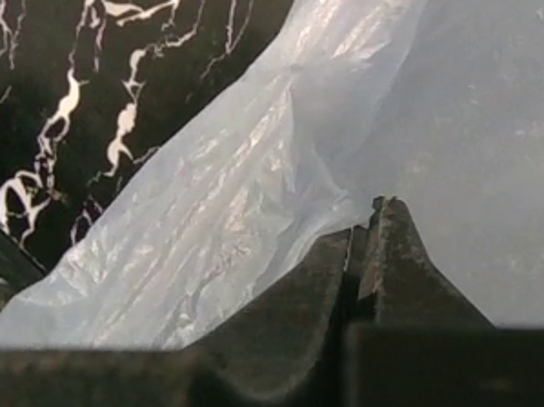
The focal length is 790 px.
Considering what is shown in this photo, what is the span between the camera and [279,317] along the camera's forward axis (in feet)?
0.30

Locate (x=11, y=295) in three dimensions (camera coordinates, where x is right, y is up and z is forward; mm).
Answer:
(-60, -21, 203)

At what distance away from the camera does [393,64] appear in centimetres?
25.4

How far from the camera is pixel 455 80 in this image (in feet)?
0.81

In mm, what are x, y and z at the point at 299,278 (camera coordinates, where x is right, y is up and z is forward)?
(4, -10, 106)

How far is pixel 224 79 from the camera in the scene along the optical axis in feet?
1.03

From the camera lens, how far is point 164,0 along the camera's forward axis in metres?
0.32

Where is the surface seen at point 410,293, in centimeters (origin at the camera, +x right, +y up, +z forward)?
(1.7, -1.1, 9.7)

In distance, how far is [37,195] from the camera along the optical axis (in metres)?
0.39

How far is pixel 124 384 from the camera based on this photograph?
0.04 meters

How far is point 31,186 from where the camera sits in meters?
0.39

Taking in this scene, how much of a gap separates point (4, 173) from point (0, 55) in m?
0.06

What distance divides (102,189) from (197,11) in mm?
93

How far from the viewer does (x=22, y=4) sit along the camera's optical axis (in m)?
0.37
